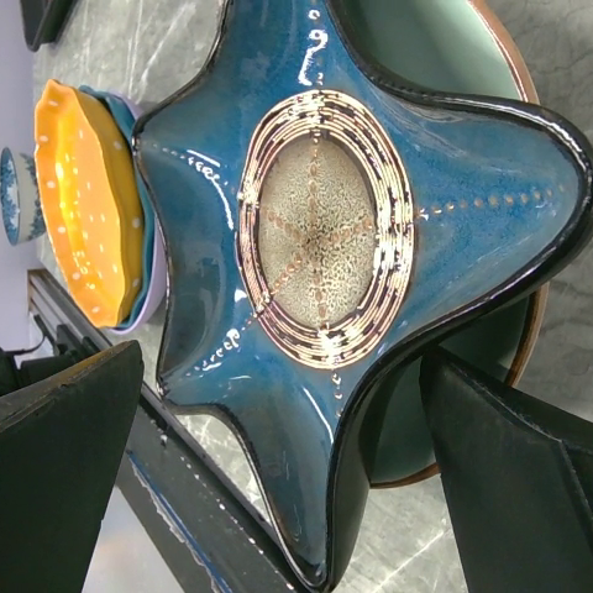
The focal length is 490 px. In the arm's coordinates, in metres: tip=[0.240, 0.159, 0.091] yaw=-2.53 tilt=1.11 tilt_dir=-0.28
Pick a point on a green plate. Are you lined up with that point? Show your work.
Green plate: at (434, 50)
Going straight down, the gripper lands at: (360, 339)
Gap right in the image ≈ 0.032 m
Gap up in the image ≈ 0.087 m
Image right, in the arm's axes = (cos(yaw), sin(yaw)) = (cos(-2.53), sin(-2.53)) = (-0.819, -0.574)
Image up, in the arm's axes = (-sin(yaw), cos(yaw)) = (0.574, -0.819)
Move = gap right · image right + gap up · image up = 0.032 · (-0.819, -0.574) + 0.087 · (0.574, -0.819) = (0.024, -0.090) m
Target = tip + move = (0.240, 0.159) + (0.024, -0.090) = (0.264, 0.069) m
Distance to move = √(0.024² + (-0.090)²) = 0.093 m
Lined up (within 0.02 m)? 0.093 ≥ 0.02, so no
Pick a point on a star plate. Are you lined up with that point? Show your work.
Star plate: at (316, 222)
Going straight down, the gripper lands at: (360, 339)
Gap right in the image ≈ -0.024 m
Gap up in the image ≈ 0.041 m
Image right, in the arm's axes = (cos(yaw), sin(yaw)) = (cos(-2.53), sin(-2.53)) = (-0.819, -0.574)
Image up, in the arm's axes = (-sin(yaw), cos(yaw)) = (0.574, -0.819)
Move = gap right · image right + gap up · image up = -0.024 · (-0.819, -0.574) + 0.041 · (0.574, -0.819) = (0.043, -0.020) m
Target = tip + move = (0.240, 0.159) + (0.043, -0.020) = (0.283, 0.139) m
Distance to move = √(0.043² + (-0.020)²) = 0.047 m
Lined up (within 0.02 m)? 0.047 ≥ 0.02, so no
